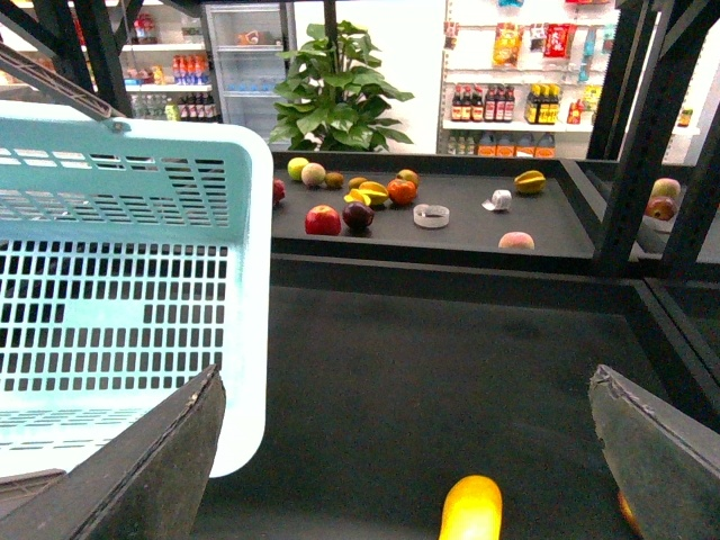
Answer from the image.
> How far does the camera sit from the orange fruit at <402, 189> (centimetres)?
130.5
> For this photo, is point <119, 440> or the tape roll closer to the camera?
point <119, 440>
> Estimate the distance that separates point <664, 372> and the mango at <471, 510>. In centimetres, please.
42.7
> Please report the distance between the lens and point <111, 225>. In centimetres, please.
47.3
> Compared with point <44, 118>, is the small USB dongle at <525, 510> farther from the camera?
not found
